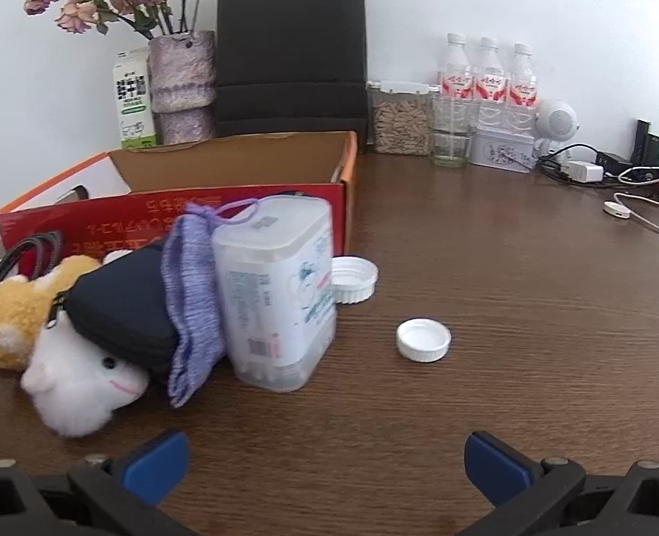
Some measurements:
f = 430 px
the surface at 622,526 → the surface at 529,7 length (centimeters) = 84.8
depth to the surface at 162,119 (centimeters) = 72.2
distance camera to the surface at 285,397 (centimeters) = 20.7
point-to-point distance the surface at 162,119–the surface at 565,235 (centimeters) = 68.7
